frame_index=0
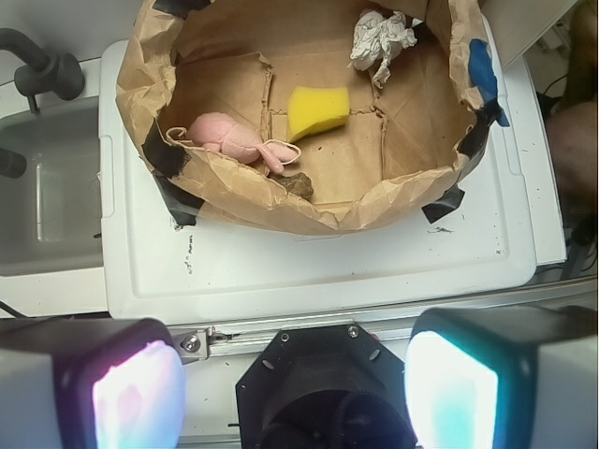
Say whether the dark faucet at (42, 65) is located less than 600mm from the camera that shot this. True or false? True
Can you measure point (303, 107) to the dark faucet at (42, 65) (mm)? Around 270mm
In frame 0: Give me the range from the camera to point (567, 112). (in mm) Around 357mm
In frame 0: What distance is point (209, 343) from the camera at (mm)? Around 276mm
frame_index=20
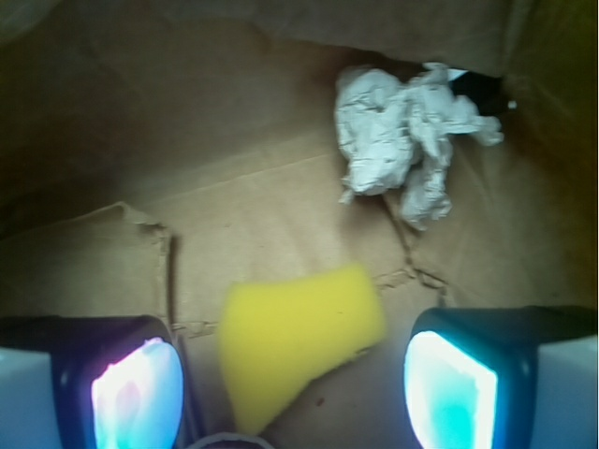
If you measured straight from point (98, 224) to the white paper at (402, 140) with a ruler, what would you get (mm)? Around 128mm
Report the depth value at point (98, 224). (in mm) Around 131mm
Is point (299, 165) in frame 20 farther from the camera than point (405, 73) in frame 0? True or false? False
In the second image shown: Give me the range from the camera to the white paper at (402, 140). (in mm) Around 108mm
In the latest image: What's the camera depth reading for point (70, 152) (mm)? Around 121mm
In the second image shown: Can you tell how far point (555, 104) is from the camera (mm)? Around 101mm
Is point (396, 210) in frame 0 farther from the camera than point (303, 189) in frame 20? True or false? True
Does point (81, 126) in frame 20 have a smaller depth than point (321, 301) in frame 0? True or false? True
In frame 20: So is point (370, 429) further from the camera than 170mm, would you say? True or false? False
